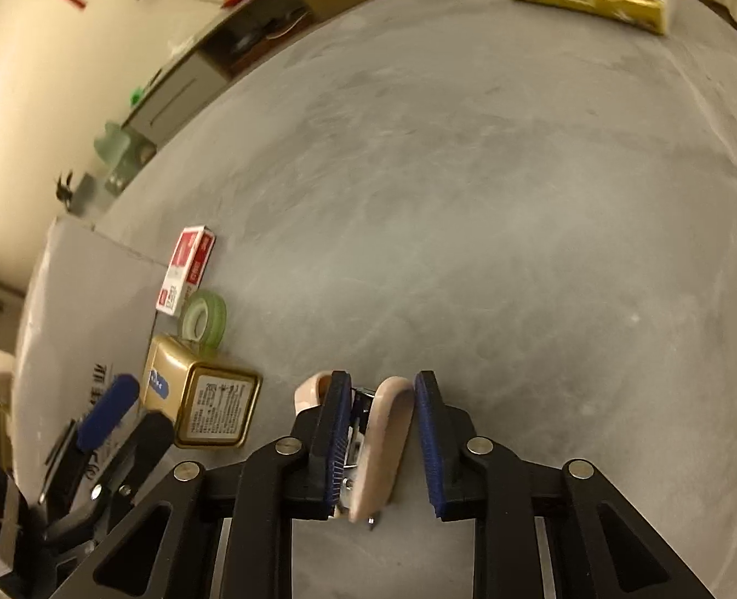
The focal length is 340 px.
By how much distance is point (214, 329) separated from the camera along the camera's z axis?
0.20 meters

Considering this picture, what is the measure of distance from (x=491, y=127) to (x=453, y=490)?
0.16 metres

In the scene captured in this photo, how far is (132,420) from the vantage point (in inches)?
9.23

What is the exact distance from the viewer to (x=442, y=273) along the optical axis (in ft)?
0.46

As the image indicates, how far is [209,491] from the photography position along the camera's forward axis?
65mm

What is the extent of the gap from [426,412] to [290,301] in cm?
10.8

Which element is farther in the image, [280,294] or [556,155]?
[280,294]

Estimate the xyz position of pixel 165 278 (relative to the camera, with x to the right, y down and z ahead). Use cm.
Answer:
(-16.4, -1.6, 23.9)

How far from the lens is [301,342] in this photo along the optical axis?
0.551 feet

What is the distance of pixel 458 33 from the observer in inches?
7.38

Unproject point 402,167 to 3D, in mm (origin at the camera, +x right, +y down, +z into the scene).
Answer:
(18, -70, 170)

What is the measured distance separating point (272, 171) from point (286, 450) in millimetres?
209

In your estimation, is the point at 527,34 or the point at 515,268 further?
the point at 527,34

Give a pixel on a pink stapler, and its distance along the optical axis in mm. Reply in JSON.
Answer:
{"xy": [383, 445], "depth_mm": 114}

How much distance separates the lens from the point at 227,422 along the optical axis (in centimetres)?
15.6

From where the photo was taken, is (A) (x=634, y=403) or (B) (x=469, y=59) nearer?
(A) (x=634, y=403)

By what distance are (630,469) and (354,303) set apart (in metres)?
0.14

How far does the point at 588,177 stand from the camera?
0.388 feet
